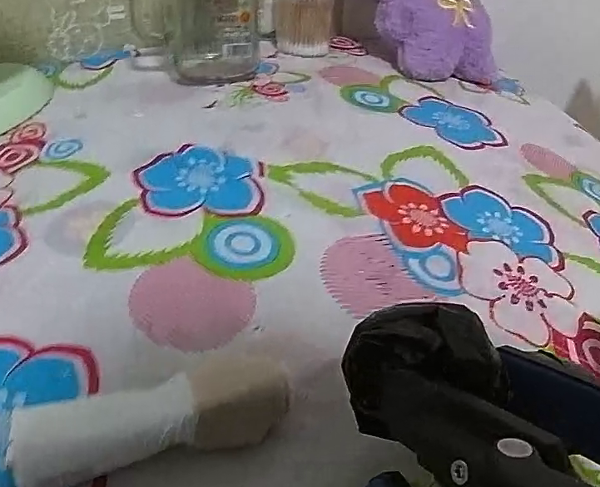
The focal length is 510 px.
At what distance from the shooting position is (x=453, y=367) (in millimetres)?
115

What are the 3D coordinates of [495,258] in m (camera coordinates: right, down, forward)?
(0.104, 0.005, 0.257)

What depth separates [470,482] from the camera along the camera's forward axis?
3.18 inches

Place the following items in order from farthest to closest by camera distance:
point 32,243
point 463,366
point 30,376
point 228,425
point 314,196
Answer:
point 314,196
point 32,243
point 30,376
point 228,425
point 463,366

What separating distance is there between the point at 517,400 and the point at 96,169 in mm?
259

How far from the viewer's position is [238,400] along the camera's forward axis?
15.2 cm

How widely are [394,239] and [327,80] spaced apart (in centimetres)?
22.7

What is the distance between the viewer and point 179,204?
266mm

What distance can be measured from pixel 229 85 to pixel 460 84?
0.750ft

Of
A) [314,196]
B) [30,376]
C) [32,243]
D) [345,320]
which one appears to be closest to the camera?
[30,376]

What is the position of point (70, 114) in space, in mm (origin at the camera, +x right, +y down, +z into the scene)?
(-169, -105, 358)

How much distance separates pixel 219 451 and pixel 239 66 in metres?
0.329

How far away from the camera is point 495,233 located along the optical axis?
27.5 cm

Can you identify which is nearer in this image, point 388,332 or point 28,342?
point 388,332

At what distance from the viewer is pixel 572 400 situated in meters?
0.115

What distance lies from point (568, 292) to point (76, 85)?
1.340 ft

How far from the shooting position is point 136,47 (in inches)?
19.43

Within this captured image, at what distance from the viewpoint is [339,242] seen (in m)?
0.252

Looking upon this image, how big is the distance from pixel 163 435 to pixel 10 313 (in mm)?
103

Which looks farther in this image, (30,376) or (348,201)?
(348,201)

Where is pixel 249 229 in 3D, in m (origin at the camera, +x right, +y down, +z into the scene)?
(-0.025, -0.007, 0.253)

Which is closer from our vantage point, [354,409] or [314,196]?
[354,409]

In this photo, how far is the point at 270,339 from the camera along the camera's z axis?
19.8 cm
